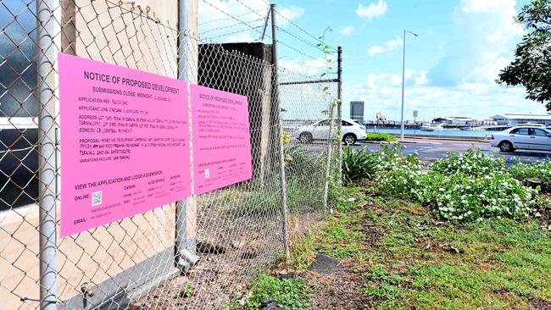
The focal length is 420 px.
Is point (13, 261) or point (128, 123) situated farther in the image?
point (13, 261)

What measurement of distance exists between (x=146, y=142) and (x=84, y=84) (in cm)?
52

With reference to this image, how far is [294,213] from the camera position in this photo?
5285 mm

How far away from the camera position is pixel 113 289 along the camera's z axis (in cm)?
345

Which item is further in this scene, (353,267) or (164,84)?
(353,267)

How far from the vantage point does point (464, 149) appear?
23.6 m

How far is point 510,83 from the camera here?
51.1ft

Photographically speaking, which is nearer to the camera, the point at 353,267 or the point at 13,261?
the point at 13,261

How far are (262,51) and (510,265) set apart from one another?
5.43m

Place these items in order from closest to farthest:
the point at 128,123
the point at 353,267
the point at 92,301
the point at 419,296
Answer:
1. the point at 128,123
2. the point at 92,301
3. the point at 419,296
4. the point at 353,267

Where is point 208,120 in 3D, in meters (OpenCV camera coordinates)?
(-0.48, -0.25, 3.05)

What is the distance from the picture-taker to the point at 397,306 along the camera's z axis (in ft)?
12.0

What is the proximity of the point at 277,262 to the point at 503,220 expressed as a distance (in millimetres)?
4098

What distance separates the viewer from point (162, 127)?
94.9 inches

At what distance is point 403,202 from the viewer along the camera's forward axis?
7.46 m

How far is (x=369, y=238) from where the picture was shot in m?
5.66

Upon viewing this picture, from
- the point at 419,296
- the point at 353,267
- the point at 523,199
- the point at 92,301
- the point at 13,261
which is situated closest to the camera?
the point at 13,261

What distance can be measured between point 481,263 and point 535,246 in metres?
1.21

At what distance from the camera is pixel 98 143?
1.89m

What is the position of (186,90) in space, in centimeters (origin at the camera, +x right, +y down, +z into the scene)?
(-57, -41, 268)

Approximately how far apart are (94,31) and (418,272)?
3.78 metres

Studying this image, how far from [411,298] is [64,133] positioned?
3260 mm

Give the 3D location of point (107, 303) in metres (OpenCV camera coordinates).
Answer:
(-1.36, 1.20, 3.42)
